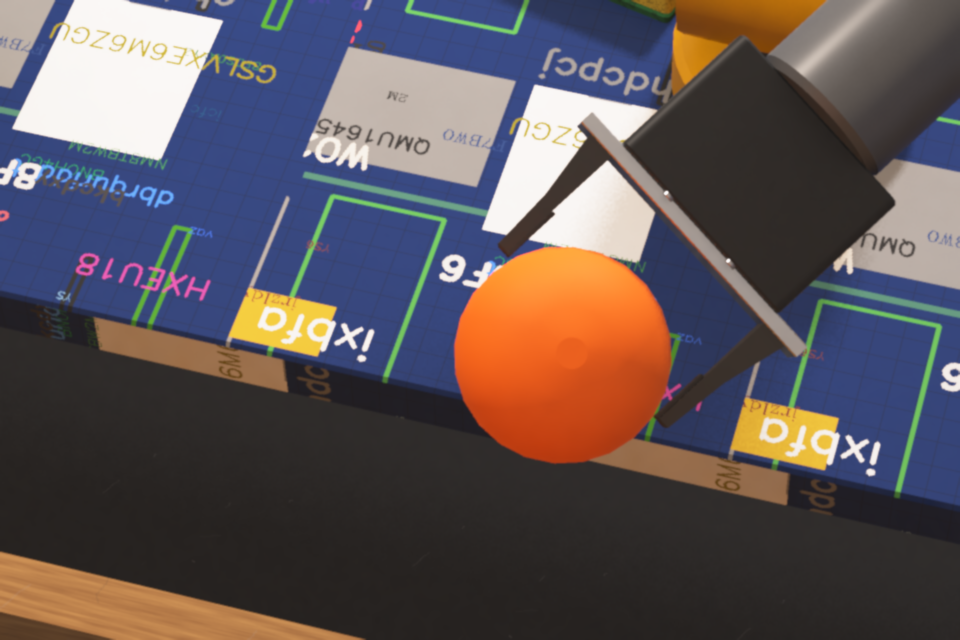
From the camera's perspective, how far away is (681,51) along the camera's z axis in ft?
5.10

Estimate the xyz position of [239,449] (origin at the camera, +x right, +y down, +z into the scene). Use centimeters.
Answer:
(-17.6, 9.5, 232.2)

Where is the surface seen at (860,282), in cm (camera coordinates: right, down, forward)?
(18.1, -1.8, 151.1)

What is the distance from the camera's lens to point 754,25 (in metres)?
1.49

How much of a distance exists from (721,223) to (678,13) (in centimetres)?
34.2

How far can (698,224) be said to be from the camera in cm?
117.5

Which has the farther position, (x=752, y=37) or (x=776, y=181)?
(x=752, y=37)

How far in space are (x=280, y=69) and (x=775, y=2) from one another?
26.8cm

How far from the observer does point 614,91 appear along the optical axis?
62.40 inches

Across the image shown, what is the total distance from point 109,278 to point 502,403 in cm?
41.7

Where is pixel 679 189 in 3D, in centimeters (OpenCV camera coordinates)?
(7.4, -4.8, 117.4)

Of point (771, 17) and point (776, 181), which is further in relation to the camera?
point (771, 17)

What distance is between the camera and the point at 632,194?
154.5cm

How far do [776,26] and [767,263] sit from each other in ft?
1.08

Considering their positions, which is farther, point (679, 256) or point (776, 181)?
point (679, 256)

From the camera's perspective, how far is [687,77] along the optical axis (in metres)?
1.55

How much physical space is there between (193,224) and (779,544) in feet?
2.73

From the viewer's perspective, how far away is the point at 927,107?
1.17 m

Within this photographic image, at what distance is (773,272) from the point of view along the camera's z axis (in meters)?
1.18

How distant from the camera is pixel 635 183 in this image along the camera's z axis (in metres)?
1.18

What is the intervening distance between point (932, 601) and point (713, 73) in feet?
3.67
